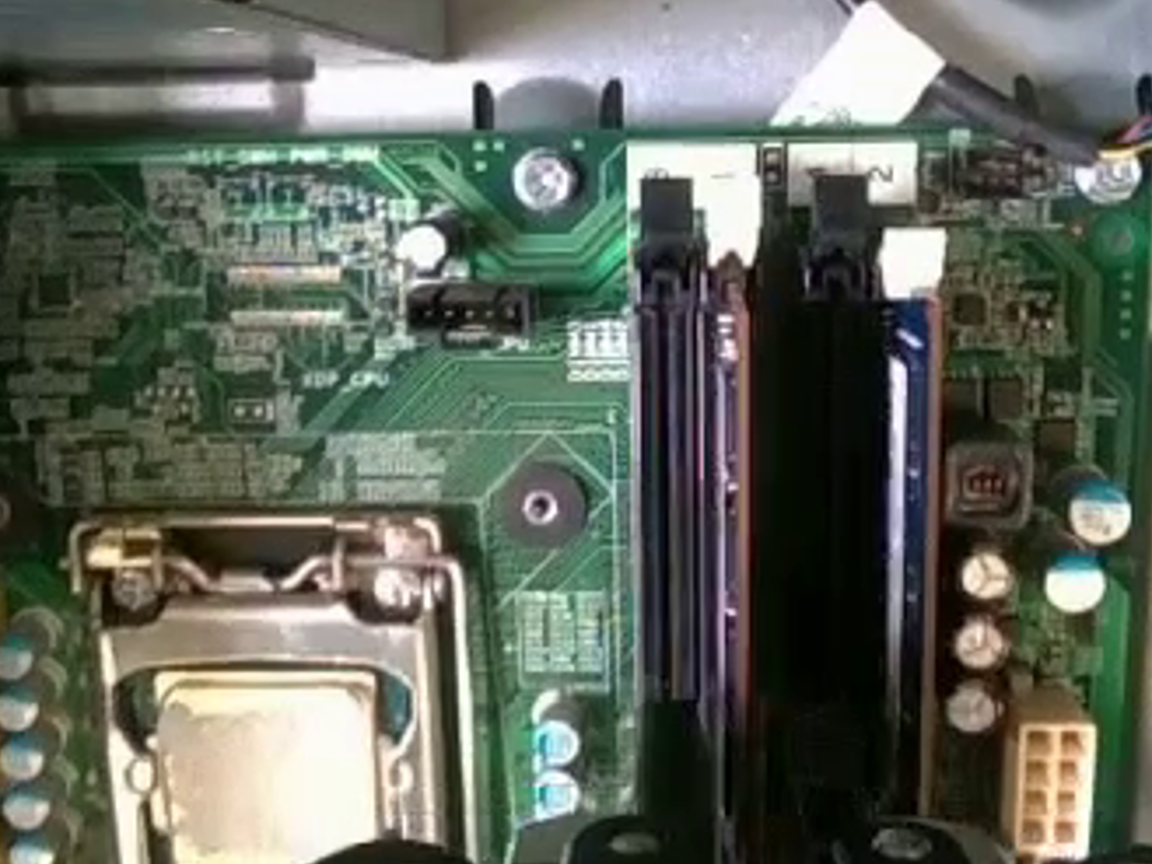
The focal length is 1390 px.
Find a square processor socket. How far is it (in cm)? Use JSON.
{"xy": [271, 753], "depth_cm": 18.9}
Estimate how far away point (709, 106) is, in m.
0.184
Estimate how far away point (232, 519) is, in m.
0.185
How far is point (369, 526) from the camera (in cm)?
18.4
